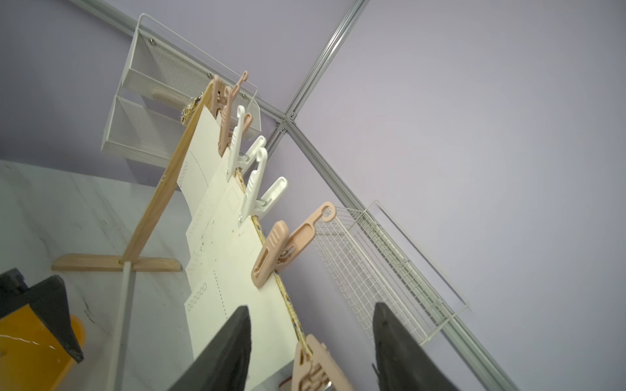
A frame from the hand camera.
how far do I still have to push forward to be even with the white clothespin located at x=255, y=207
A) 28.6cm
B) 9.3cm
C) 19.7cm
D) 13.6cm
B
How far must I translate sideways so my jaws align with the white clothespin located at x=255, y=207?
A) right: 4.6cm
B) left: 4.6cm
B
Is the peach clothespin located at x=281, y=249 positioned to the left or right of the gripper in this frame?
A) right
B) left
B
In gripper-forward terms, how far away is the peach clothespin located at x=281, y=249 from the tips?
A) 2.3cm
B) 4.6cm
B
